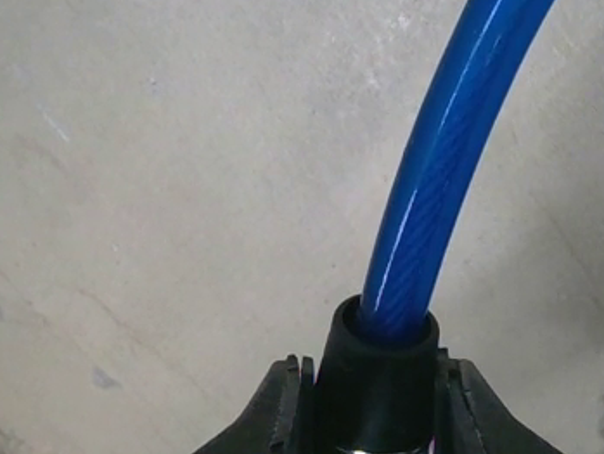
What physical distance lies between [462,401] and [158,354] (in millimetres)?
285

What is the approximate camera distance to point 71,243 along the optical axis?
35.7 centimetres

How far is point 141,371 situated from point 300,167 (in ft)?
0.555

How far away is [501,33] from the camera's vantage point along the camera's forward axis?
102mm

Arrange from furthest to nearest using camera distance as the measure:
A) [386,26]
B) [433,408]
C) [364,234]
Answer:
[364,234]
[386,26]
[433,408]

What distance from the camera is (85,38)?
0.944 ft

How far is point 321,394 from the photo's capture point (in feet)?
0.443

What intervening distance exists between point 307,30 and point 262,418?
6.56 inches

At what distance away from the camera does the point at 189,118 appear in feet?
0.947

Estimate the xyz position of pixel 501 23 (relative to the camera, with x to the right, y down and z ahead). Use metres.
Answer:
(0.028, -0.028, 0.102)

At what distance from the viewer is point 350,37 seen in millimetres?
243

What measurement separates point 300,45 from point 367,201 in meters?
0.061

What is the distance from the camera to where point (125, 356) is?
1.283 ft

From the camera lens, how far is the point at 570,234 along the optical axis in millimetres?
249

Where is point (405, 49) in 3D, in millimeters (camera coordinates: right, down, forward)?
(33, -56, 237)

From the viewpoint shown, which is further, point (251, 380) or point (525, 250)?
point (251, 380)

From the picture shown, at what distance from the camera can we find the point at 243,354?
0.353m

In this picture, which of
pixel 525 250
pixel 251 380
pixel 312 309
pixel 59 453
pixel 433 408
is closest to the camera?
pixel 433 408

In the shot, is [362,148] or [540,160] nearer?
[540,160]

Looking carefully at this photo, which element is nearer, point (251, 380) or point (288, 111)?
point (288, 111)

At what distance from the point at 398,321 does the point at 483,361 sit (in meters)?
0.186

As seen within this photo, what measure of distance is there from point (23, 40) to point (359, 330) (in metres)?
0.226

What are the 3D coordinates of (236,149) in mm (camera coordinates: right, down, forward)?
(-24, -29, 288)
